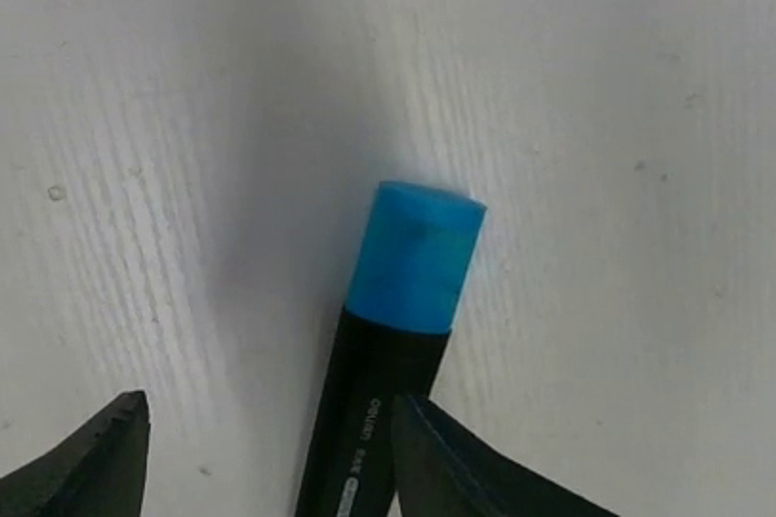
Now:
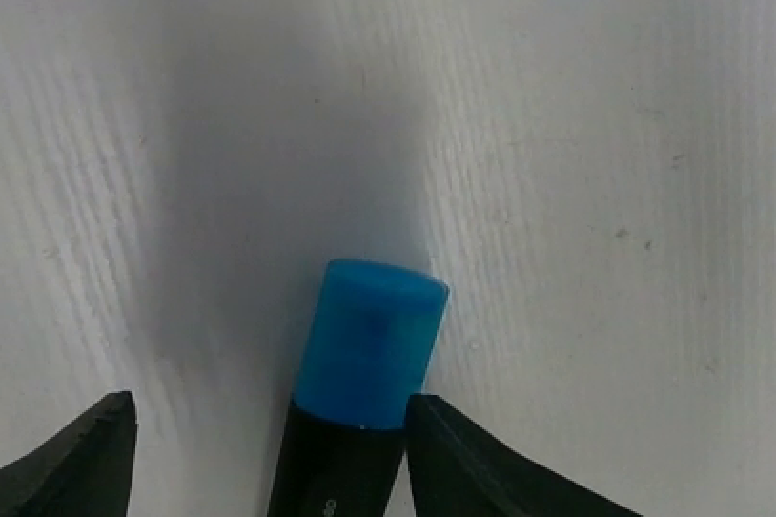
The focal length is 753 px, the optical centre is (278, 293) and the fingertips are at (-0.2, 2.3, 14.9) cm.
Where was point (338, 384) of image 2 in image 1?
[386, 292]
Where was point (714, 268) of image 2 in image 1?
[723, 201]
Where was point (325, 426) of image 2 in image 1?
[373, 328]
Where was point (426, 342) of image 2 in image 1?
[464, 258]
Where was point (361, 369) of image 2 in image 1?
[407, 280]
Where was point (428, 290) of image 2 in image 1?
[467, 212]
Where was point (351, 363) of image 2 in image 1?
[398, 275]
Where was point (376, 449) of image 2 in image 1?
[420, 350]
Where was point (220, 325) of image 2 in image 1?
[280, 240]
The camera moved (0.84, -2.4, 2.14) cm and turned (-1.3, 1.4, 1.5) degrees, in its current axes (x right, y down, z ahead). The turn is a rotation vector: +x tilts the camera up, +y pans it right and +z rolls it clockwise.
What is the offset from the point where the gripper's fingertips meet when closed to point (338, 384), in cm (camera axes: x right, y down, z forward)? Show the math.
Match in image 1: (386, 292)
Lens distortion: small
Corrected for the turn = (386, 292) rotated by (1.3, -1.4, -1.5) degrees = (367, 272)
Parallax in y = 272 - 384 = -112 px
Pixels from centre = 272 - 293 = -21 px
Depth = (focal length * move down - pixels from centre * move ahead) / parallax = (753 * (-2.4) - (-21) * 2.14) / (-112) = (-1807.2 - (-44.94)) / (-112) = -1762.26 / (-112) = 15.7 cm
Right of the camera = (x - centre x) * depth / focal length = (338 - 278) * 15.7 / 753 = 1.3 cm
Down from the camera = (y - centre y) * depth / focal length = (384 - 293) * 15.7 / 753 = 1.9 cm
From the fingertips = (right, down, depth) - fingertips = (1.3, 1.9, 15.7) - (-0.2, 2.3, 14.9) = (1.5, -0.4, 0.8) cm
If I closed now, would that point be between the fingertips? maybe
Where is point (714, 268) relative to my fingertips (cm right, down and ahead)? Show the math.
Match in image 1: (723, 201)
Lens distortion: small
Corrected for the turn = (723, 201) rotated by (1.3, -1.4, -1.5) degrees = (697, 174)
Parallax in y = 174 - 268 = -94 px
Pixels from centre = 174 - 293 = -119 px
Depth = (focal length * move down - pixels from centre * move ahead) / parallax = (753 * (-2.4) - (-119) * 2.14) / (-94) = (-1807.2 - (-254.66)) / (-94) = -1552.54 / (-94) = 16.5 cm
Right of the camera = (x - centre x) * depth / focal length = (714 - 278) * 16.5 / 753 = 9.6 cm
Down from the camera = (y - centre y) * depth / focal length = (268 - 293) * 16.5 / 753 = -0.5 cm
From the fingertips = (right, down, depth) - fingertips = (9.6, -0.5, 16.5) - (-0.2, 2.3, 14.9) = (9.8, -2.8, 1.6) cm
If I closed now, would that point be between the fingertips? no
